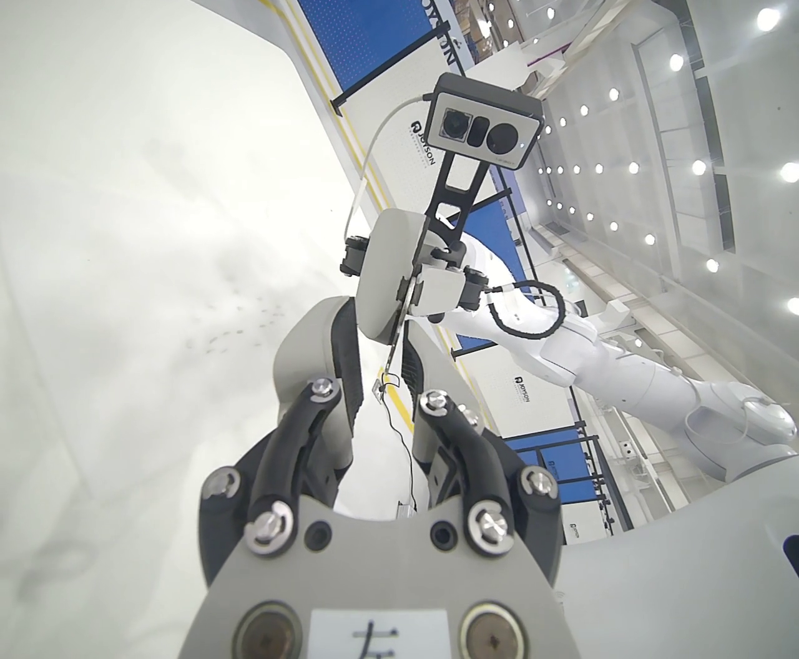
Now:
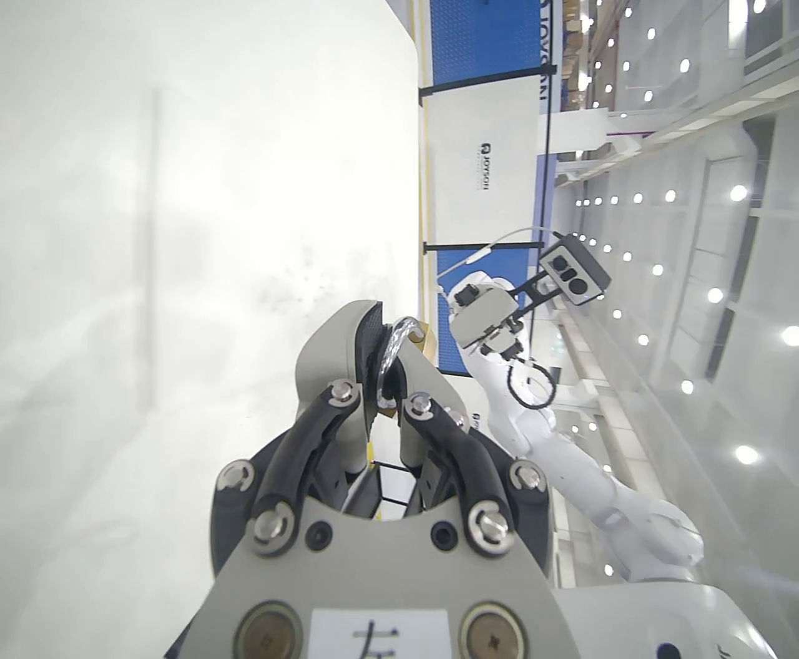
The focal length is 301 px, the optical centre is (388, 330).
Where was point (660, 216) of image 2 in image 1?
[613, 117]
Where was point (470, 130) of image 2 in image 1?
[395, 117]
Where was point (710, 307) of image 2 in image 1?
[699, 181]
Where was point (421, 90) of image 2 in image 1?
[333, 101]
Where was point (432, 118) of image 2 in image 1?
[354, 122]
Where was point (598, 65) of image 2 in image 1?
[491, 7]
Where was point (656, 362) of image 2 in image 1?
[672, 255]
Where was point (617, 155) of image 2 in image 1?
[547, 80]
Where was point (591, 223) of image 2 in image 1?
[551, 153]
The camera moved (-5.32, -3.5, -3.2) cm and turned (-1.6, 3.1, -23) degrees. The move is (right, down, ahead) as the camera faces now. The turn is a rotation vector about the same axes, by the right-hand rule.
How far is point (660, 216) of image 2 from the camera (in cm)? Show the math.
In image 1: (613, 117)
Lens distortion: too large to triangulate
Depth by eye ≈ 434.6 cm
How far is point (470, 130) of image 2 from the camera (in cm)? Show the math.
In image 1: (395, 117)
Lens distortion: small
With the camera's turn undone = (395, 117) rotated by (1.6, -3.1, 23) degrees = (465, 123)
Shift in y = 123 - 130 = -7 px, too small to triangulate
Depth by eye ≈ 256.3 cm
